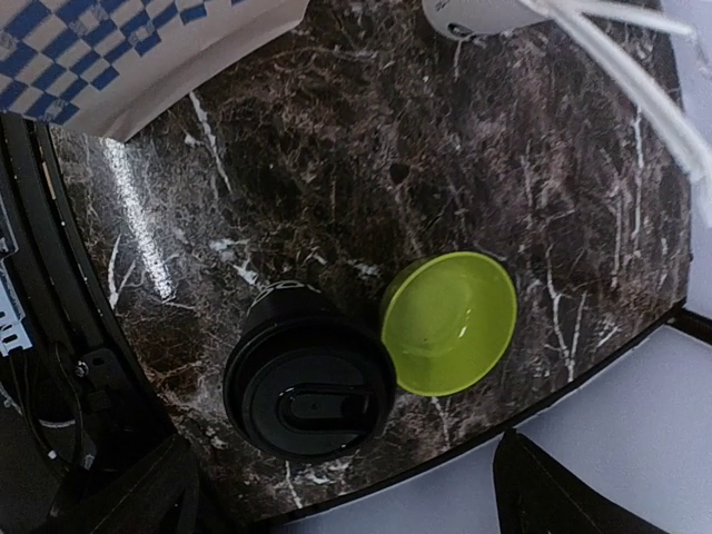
camera-to-pixel <314, 148> distance: 26.1 cm
camera-to-pixel <304, 491> distance: 33.6 cm
camera-to-pixel <668, 274> distance: 40.9 cm
camera-to-pixel <498, 367> distance: 35.5 cm
camera-to-lime-green bowl at <451, 323> distance: 30.5 cm
camera-to-pixel <137, 265> distance: 24.9 cm
3D dist pixel <668, 274> to the lime-green bowl at <451, 323>: 38.8 cm
measured depth of pixel <254, 495>: 32.4 cm
